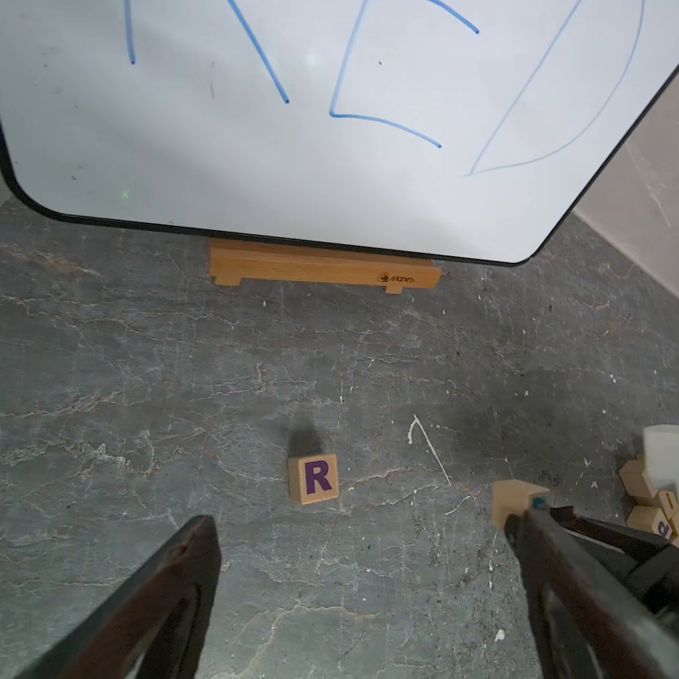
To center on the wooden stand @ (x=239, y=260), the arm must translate left.
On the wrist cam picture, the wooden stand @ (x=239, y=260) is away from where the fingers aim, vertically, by eight millimetres up.
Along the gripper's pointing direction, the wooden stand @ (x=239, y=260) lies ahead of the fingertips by one hundred eighty-five millimetres.
